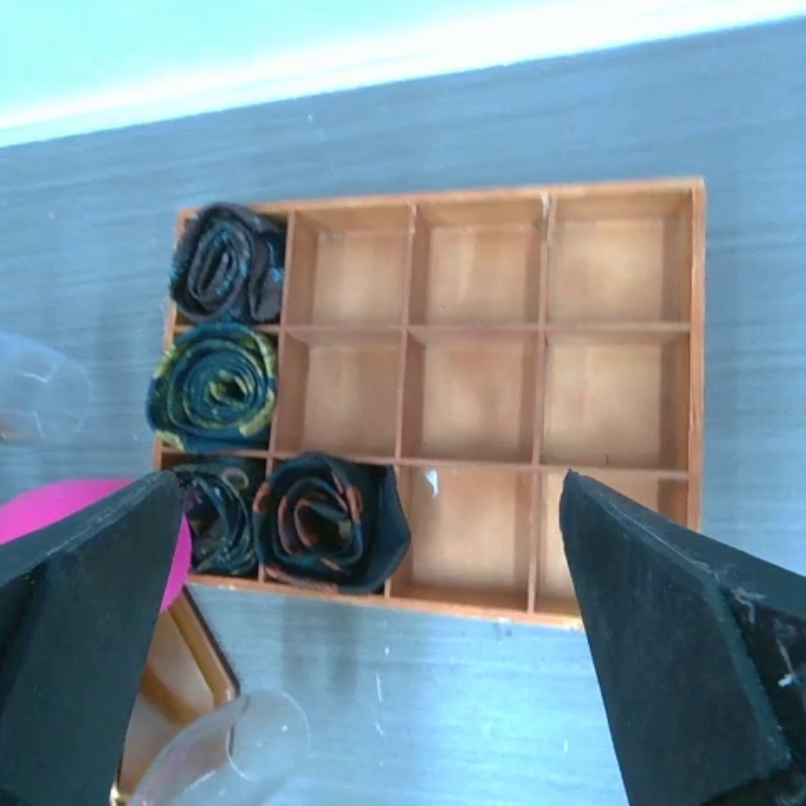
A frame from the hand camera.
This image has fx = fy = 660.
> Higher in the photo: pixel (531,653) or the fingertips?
the fingertips
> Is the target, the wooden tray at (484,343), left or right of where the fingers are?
right
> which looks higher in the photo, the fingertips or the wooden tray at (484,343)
the wooden tray at (484,343)
